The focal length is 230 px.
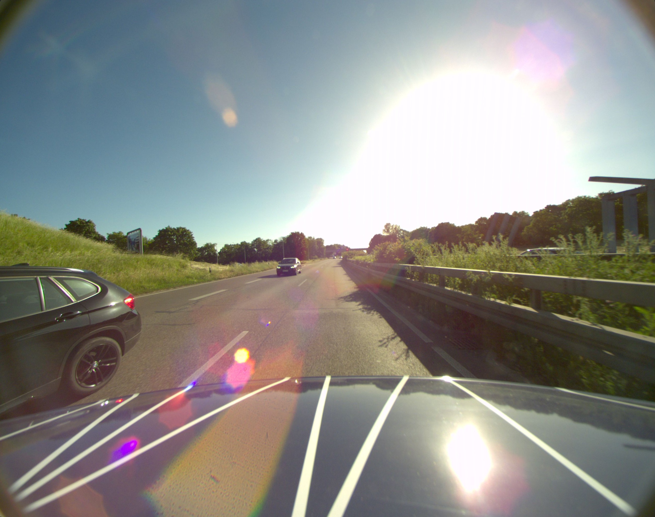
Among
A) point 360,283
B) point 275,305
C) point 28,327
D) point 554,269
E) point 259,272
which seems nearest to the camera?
point 28,327

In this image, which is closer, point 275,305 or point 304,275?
point 275,305

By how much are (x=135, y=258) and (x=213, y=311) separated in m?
14.1

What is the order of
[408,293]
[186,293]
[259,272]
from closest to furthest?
1. [408,293]
2. [186,293]
3. [259,272]

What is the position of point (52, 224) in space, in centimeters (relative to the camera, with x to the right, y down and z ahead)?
(-2695, -356, 2241)

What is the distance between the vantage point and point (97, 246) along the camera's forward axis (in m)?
21.6

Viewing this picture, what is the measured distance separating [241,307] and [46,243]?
21.4m

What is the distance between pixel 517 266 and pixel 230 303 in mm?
9034

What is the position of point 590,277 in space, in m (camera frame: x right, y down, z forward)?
(4.23, 0.27, 3.71)

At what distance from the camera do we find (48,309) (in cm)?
277

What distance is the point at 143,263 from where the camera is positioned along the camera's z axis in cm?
1738

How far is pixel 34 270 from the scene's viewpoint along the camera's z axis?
1079 cm

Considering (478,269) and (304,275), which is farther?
(304,275)

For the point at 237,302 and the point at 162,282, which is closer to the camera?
the point at 237,302

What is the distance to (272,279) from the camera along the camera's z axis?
59.7 ft

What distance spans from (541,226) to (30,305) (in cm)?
10896

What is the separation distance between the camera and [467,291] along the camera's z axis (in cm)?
508

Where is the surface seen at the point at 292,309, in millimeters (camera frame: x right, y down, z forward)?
(-1179, 1579, 7493)

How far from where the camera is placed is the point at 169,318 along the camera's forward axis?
6.85m

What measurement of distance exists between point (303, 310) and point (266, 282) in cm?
954

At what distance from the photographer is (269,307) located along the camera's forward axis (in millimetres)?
7985

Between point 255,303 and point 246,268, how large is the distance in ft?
58.4

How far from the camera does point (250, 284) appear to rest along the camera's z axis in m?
15.2
